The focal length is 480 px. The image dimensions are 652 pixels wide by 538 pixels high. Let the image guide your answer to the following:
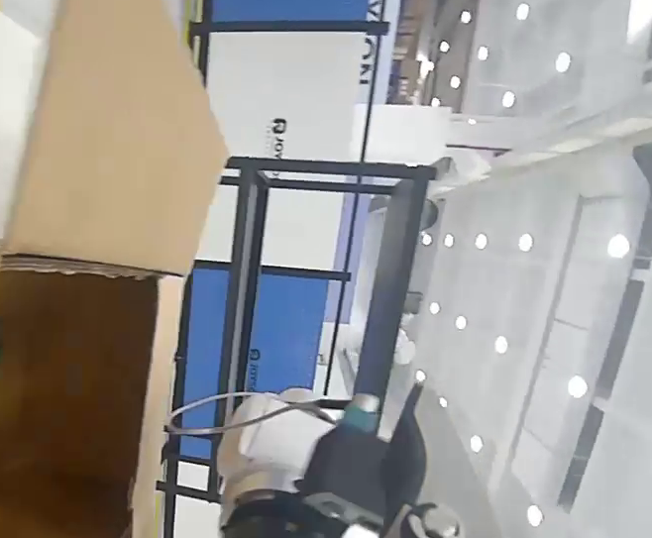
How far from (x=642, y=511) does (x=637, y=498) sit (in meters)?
0.119

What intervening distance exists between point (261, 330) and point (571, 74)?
4191 mm

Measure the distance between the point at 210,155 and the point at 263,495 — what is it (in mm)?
231

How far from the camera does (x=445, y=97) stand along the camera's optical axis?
236.80 inches

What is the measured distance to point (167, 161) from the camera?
0.856 ft

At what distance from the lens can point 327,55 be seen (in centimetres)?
310.7

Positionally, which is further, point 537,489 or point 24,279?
point 537,489

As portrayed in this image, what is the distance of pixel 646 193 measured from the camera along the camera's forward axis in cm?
552.6

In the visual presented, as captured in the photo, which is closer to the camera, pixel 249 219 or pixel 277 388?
pixel 249 219

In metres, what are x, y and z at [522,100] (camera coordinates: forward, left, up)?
(6.028, -1.971, 1.699)

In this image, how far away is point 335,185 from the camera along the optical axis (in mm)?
1360

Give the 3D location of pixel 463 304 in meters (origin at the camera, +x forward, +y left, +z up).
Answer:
(6.626, -1.669, -0.473)

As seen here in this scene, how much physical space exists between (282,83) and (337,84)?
0.314 m

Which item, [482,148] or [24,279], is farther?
[482,148]

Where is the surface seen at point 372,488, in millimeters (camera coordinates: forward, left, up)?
(183, -20, -84)

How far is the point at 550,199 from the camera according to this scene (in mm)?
5989

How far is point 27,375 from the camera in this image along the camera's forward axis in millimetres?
375

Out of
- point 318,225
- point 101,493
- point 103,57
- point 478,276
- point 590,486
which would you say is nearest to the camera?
point 103,57

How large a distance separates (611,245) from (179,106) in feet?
19.941

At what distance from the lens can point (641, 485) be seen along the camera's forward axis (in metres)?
4.621

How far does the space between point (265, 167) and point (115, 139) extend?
85.1 cm

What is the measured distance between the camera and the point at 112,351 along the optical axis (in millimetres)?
376

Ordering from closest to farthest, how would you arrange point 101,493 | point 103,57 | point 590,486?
point 103,57 → point 101,493 → point 590,486
